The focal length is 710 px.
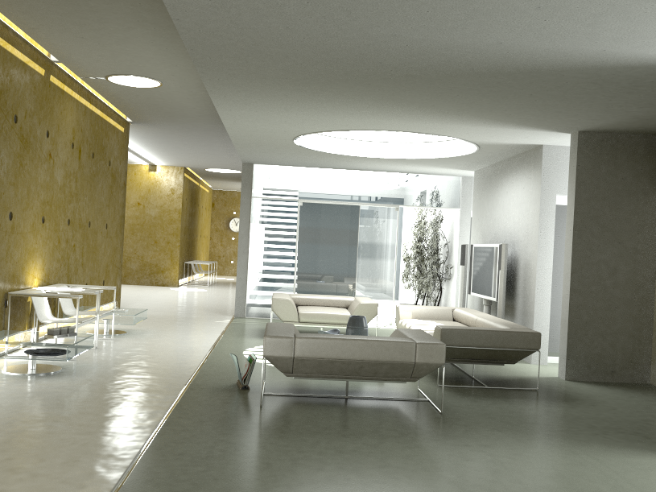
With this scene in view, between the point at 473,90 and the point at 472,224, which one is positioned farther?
the point at 472,224

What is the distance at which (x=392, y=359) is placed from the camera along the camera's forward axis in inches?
226

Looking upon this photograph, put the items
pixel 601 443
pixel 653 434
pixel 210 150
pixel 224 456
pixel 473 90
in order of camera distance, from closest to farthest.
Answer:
pixel 224 456 → pixel 601 443 → pixel 653 434 → pixel 473 90 → pixel 210 150

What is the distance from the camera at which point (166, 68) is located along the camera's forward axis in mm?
8413

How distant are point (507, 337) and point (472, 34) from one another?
3.45 metres

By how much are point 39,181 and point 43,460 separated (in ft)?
15.8

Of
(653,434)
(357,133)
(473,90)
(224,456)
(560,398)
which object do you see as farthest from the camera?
(357,133)

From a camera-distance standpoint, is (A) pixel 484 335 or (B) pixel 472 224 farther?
(B) pixel 472 224

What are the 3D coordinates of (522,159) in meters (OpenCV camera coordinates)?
(2.59, -1.14, 9.49)

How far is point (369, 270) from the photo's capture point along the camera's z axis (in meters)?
12.6

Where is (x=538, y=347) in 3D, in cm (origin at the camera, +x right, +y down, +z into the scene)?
(208, 100, 704)

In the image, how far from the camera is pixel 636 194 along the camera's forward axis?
25.5 feet

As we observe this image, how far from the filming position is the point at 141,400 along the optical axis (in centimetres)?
570

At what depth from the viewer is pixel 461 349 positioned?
703 cm

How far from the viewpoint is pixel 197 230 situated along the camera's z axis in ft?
76.6

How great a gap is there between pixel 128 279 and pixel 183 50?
12.8 m

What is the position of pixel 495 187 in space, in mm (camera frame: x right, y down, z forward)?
(2501, -878, 10668)

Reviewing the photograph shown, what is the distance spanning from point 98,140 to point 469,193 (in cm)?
634

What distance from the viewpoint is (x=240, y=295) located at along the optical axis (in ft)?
41.0

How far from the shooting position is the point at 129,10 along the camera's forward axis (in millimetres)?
6335

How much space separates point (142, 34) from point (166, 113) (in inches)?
176

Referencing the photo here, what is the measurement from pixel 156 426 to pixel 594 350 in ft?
16.2

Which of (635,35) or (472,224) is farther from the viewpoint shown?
(472,224)
